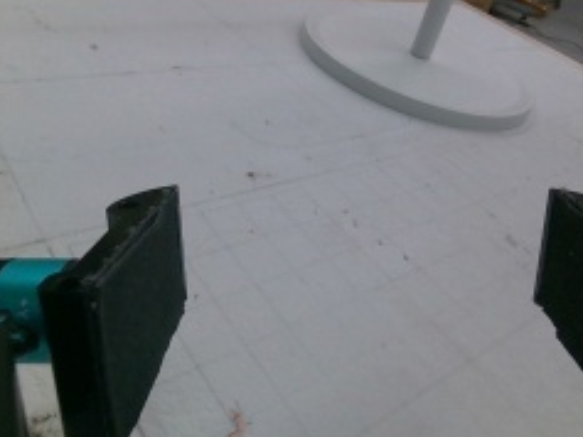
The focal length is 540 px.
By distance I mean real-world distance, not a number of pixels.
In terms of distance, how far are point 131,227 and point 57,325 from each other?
0.020m

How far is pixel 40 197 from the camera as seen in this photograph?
0.232 m

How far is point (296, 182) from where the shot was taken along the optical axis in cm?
28.6

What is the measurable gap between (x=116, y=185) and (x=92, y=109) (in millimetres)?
68

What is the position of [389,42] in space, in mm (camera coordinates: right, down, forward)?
(87, -156, 463)

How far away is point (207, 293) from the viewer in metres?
0.214

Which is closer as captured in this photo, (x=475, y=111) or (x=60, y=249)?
(x=60, y=249)

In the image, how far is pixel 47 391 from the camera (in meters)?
0.169

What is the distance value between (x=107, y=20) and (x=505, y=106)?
310 mm

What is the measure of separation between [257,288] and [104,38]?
23.6cm

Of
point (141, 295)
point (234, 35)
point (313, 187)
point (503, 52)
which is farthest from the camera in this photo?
point (503, 52)

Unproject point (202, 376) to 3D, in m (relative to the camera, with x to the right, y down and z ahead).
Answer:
(-0.030, 0.054, 0.186)

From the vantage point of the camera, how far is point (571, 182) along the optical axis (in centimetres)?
36.6

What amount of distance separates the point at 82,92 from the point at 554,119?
1.242 ft

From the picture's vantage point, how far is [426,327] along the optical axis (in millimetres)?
227

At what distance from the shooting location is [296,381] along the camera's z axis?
192 mm

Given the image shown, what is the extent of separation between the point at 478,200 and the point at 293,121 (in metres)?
0.123

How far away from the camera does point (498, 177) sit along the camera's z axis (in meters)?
0.344

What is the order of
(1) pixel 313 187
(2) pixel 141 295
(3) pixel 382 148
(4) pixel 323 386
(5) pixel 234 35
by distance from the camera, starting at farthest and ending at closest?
(5) pixel 234 35 > (3) pixel 382 148 > (1) pixel 313 187 > (4) pixel 323 386 > (2) pixel 141 295

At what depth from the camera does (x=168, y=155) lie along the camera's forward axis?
277 mm

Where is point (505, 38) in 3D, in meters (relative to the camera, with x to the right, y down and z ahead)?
(0.255, -0.216, 0.618)

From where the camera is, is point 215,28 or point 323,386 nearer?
point 323,386

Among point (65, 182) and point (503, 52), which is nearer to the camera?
point (65, 182)
